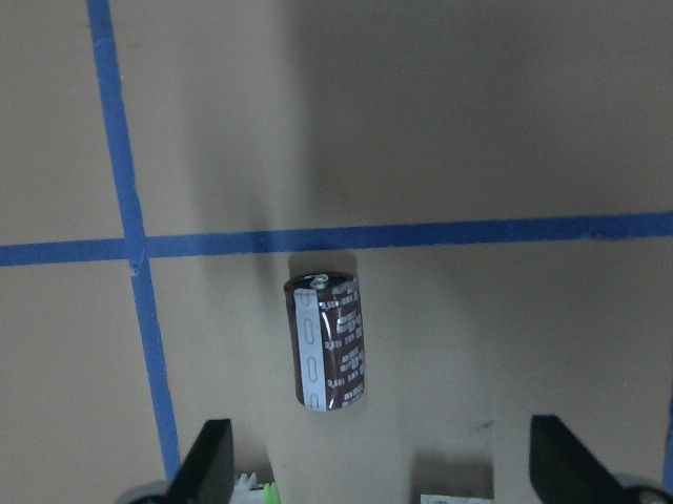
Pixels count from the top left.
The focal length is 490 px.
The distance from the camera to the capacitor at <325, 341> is 7 inches.
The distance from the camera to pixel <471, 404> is 9 inches.
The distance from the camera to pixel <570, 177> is 8 inches.
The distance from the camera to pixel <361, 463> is 9 inches.
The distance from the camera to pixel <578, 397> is 8 inches.
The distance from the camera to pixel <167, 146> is 8 inches.
